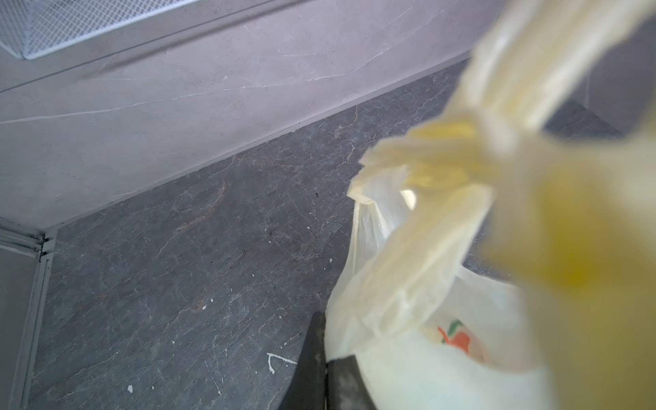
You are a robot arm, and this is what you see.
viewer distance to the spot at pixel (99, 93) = 35.6cm
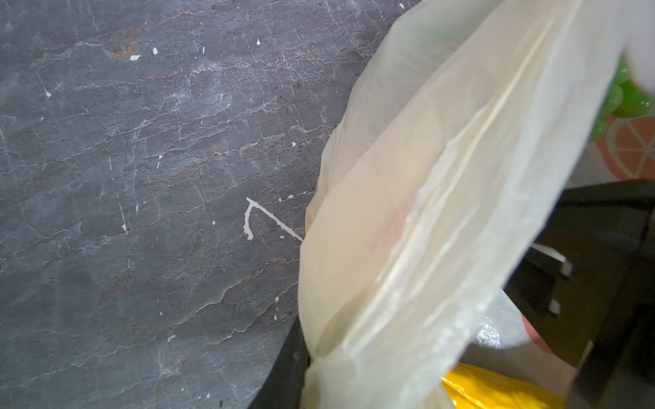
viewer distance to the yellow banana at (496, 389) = 12.1cm
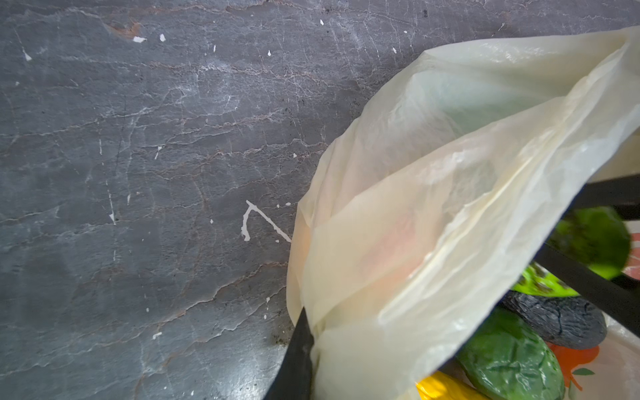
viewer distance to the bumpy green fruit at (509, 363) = 15.9cm
